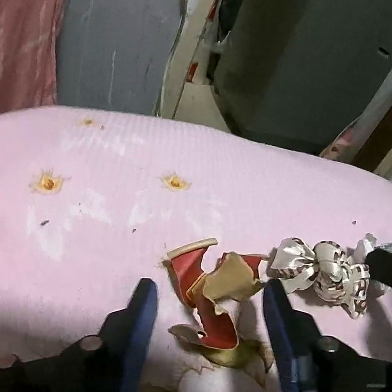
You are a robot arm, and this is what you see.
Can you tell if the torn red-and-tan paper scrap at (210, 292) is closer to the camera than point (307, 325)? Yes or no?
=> no
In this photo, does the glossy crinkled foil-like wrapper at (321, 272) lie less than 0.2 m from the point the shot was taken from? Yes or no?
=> yes
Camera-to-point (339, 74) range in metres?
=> 0.932 m
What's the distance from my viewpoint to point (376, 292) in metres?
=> 0.159 m
